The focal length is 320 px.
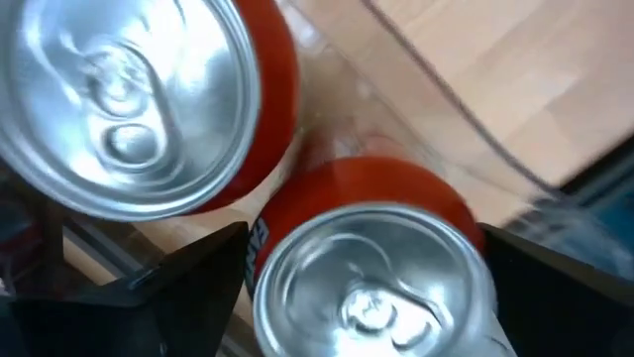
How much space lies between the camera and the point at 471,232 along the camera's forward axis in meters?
0.08

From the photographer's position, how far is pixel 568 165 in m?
0.19

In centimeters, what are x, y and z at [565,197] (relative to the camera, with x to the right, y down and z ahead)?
(14.9, 0.9, 19.3)

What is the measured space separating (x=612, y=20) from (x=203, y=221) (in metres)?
0.25

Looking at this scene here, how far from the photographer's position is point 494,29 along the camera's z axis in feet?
0.55

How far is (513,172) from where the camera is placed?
19.0 cm

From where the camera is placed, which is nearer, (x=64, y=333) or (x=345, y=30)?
(x=64, y=333)

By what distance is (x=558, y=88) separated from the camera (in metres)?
0.18

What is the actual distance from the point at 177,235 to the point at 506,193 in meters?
0.21

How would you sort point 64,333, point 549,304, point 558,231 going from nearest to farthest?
point 64,333
point 549,304
point 558,231

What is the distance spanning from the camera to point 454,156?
188mm

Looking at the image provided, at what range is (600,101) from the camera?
7.01 inches

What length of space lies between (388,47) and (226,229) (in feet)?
0.43

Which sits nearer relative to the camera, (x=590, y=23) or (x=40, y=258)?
(x=590, y=23)

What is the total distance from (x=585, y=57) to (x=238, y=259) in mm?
206

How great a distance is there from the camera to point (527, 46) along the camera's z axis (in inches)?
6.68

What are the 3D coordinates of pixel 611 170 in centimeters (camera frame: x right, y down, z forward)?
(16.9, -0.7, 18.4)

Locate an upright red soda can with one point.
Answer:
(371, 289)
